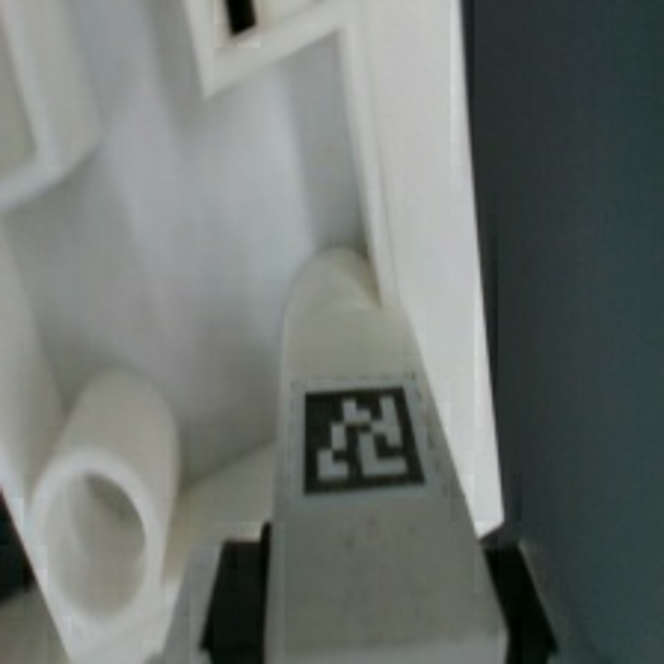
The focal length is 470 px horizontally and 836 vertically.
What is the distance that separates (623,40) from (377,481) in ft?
0.383

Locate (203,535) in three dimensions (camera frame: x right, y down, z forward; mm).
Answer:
(-38, 34, 135)

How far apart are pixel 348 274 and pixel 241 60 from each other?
0.043m

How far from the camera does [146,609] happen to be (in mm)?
129

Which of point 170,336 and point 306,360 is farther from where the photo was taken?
point 170,336

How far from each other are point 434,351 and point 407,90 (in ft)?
0.125

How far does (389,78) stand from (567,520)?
123 millimetres

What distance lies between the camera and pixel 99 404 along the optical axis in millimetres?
128

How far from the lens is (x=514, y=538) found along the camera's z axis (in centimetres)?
17.3

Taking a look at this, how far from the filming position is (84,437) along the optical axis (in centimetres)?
12.1

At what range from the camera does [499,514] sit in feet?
0.448

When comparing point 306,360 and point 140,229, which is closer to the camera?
point 306,360

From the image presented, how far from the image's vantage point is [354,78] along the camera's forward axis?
0.104 meters

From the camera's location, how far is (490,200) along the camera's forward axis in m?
0.143

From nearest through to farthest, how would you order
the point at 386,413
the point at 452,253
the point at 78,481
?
the point at 386,413, the point at 452,253, the point at 78,481

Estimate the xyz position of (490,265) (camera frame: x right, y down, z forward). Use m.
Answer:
(0.049, -0.011, 0.148)

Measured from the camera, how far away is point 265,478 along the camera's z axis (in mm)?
141

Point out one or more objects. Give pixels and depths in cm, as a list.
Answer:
- white chair leg (369, 446): 7.9 cm
- round stub (105, 511): 14.1 cm
